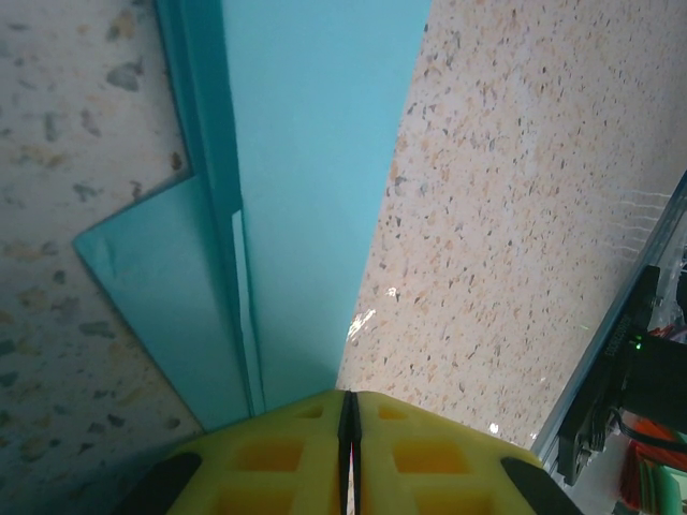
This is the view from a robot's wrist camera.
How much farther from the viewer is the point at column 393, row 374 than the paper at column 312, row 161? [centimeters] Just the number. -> 3.4
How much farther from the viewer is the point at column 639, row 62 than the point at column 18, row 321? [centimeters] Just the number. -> 16.0
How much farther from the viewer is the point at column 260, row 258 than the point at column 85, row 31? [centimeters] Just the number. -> 2.6
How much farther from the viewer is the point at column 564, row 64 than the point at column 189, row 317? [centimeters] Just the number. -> 7.9
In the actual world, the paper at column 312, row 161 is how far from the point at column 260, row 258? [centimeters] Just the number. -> 2.0
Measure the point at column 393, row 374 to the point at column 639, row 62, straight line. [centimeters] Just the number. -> 21.2
